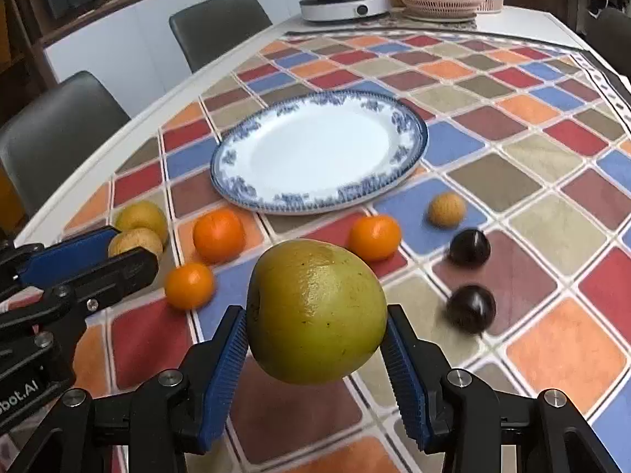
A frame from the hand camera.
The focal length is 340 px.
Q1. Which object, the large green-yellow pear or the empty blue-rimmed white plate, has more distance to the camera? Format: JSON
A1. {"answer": "empty blue-rimmed white plate"}

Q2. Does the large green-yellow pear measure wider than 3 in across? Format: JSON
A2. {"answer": false}

